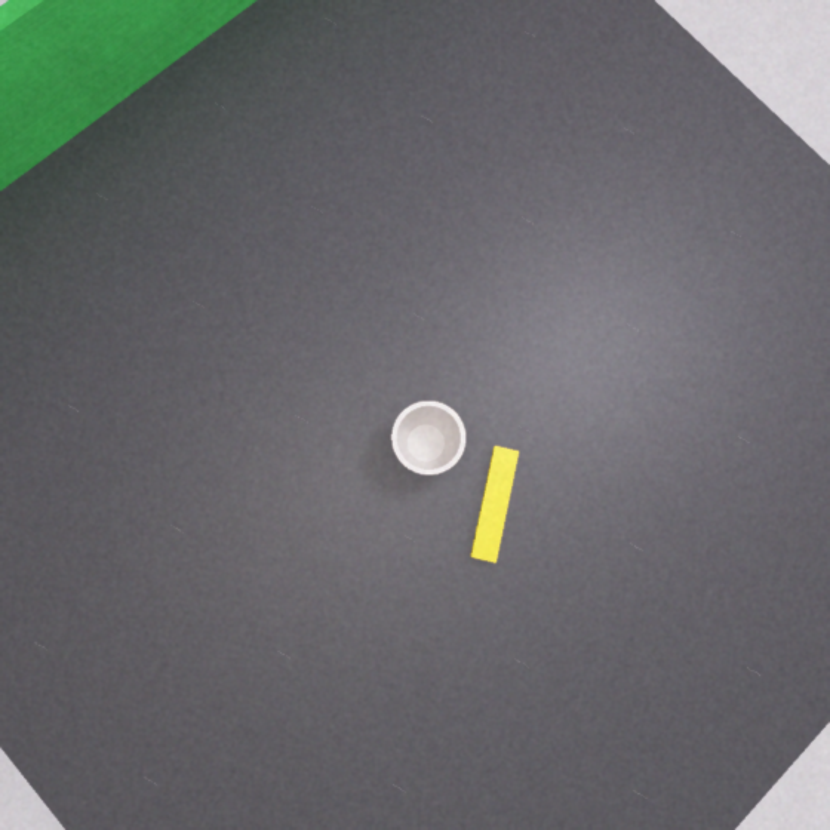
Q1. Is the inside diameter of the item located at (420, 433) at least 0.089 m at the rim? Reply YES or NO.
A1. NO

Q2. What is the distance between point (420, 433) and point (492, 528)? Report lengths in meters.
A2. 0.122 m

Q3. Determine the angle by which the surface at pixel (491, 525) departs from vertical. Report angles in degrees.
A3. 90 deg

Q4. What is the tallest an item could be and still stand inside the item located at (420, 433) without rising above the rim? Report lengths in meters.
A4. 0.050 m

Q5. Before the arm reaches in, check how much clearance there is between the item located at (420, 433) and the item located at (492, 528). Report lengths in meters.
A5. 0.040 m

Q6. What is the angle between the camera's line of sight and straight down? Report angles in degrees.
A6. 9 deg

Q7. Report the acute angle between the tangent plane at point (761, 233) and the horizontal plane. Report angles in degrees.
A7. 0 deg

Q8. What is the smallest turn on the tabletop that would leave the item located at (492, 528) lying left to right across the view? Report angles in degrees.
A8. 77 deg

